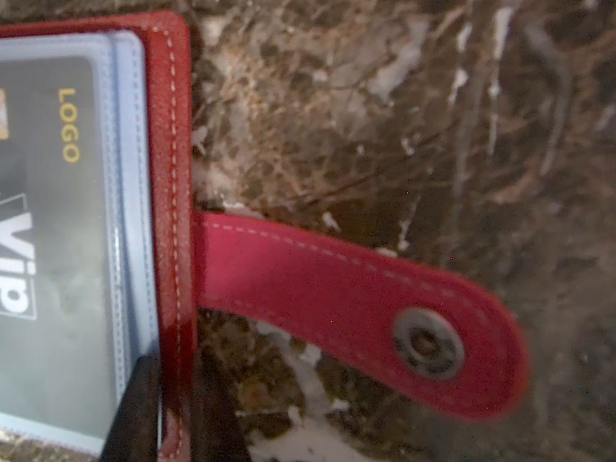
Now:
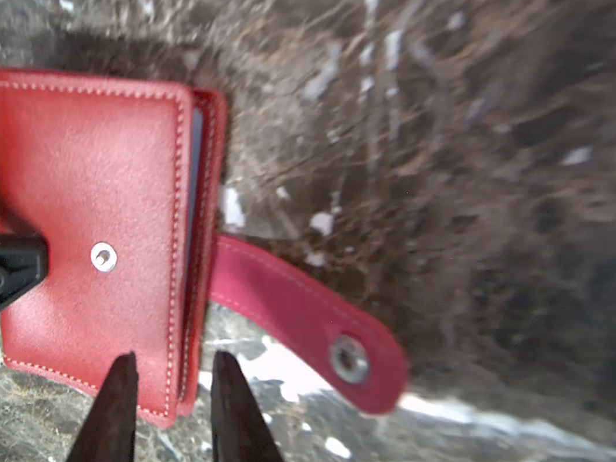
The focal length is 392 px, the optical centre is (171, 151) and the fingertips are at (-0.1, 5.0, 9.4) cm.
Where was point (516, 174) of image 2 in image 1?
out of view
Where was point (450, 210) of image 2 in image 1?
[559, 251]
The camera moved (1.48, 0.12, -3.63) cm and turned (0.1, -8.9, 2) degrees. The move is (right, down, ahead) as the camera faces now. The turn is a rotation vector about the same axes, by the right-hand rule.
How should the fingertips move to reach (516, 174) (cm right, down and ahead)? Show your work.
Same point in image 1: out of view, so can't triangulate
Estimated depth ~ 9.2 cm
Right of the camera = (x - centre x) * depth / focal length = (516 - 171) * 9.2 / 392 = 8.1 cm
Down from the camera = (y - centre y) * depth / focal length = (174 - 151) * 9.2 / 392 = 0.5 cm
From the fingertips = (right, down, depth) - fingertips = (8.1, 0.5, 9.2) - (-0.1, 5.0, 9.4) = (8.2, -4.5, -0.2) cm
If I closed now, would that point be between the fingertips? no
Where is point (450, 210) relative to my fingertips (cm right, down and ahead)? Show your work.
Same point in image 1: (559, 251)
Lens distortion: small
Corrected for the turn = (559, 251) rotated by (-0.1, 8.9, -2) degrees = (707, 254)
Parallax in x = 707 - 450 = 257 px
Pixels from centre = 707 - 171 = 536 px
Depth = (focal length * move right - pixels from centre * move ahead) / parallax = (392 * 1.48 - 536 * (-3.63)) / 257 = (580.16 - (-1945.68)) / 257 = 2525.84 / 257 = 9.8 cm
Right of the camera = (x - centre x) * depth / focal length = (450 - 171) * 9.8 / 392 = 7.0 cm
Down from the camera = (y - centre y) * depth / focal length = (210 - 151) * 9.8 / 392 = 1.5 cm
From the fingertips = (right, down, depth) - fingertips = (7.0, 1.5, 9.8) - (-0.1, 5.0, 9.4) = (7.1, -3.5, 0.4) cm
If I closed now, would that point be between the fingertips? no
